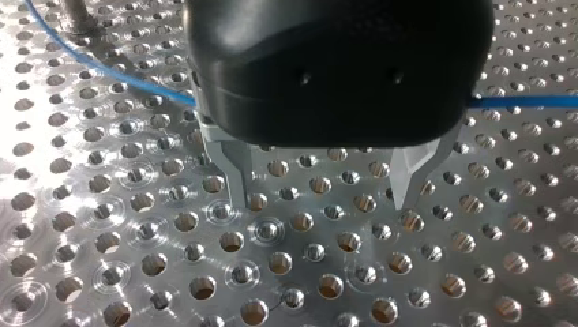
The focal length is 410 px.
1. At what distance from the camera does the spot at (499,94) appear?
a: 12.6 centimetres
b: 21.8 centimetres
b
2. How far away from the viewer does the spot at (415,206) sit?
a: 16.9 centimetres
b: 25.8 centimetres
a
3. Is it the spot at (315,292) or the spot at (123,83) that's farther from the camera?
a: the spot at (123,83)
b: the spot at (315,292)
a
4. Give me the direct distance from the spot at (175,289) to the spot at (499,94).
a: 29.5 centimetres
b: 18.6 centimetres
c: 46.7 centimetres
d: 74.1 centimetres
b
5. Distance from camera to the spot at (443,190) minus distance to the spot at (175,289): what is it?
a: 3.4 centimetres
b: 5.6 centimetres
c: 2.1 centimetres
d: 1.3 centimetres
a
